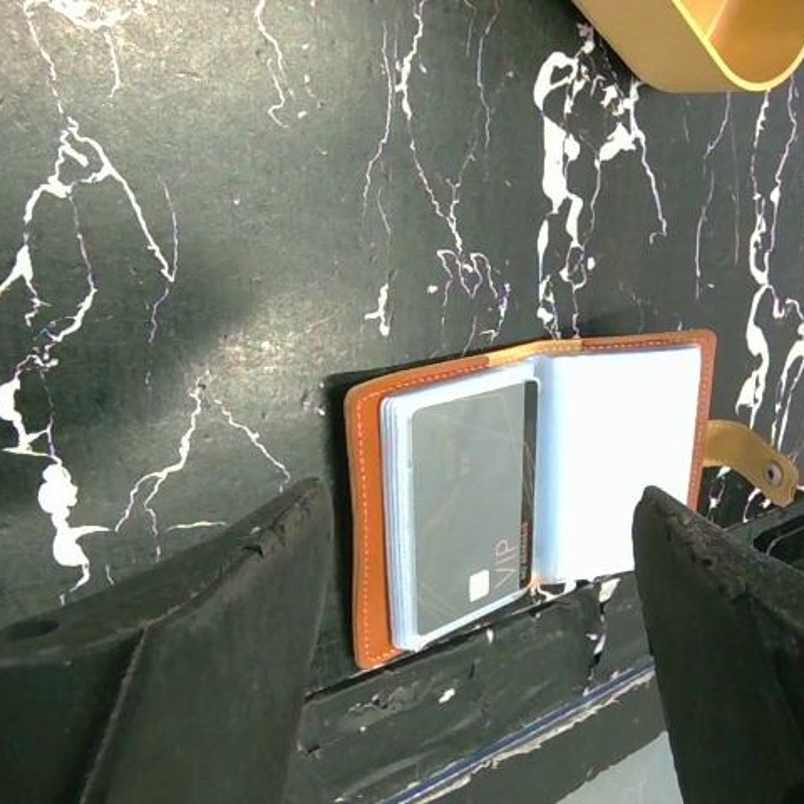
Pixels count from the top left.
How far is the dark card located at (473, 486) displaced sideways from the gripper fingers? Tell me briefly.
It comes to 0.004 m left.
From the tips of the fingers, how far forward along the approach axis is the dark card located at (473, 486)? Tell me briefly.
0.058 m or so.
